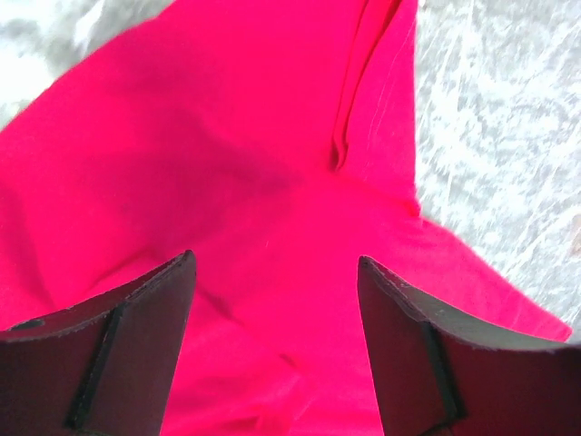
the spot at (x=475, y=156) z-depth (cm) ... 28.7
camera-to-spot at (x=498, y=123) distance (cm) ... 28.8
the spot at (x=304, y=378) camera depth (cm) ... 26.2
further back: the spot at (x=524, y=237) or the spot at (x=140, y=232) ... spot at (x=524, y=237)
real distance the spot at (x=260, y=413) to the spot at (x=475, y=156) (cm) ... 25.8
